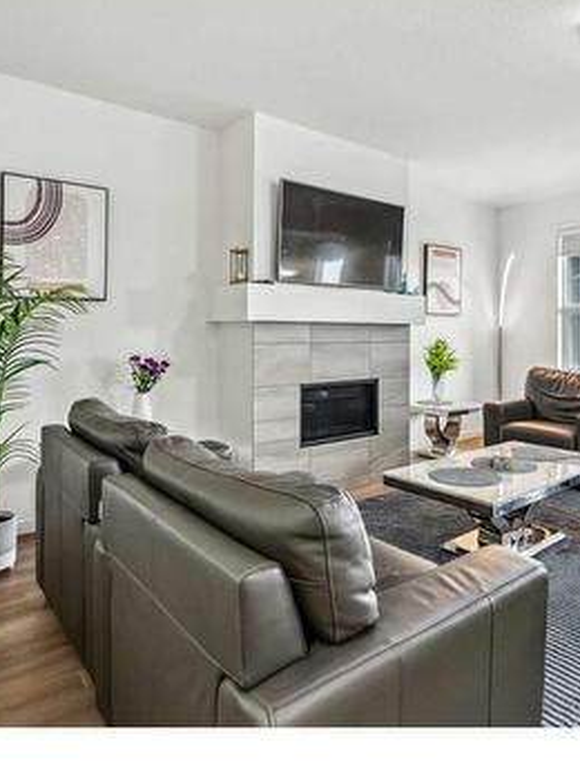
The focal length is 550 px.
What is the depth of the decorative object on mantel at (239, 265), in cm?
368.2
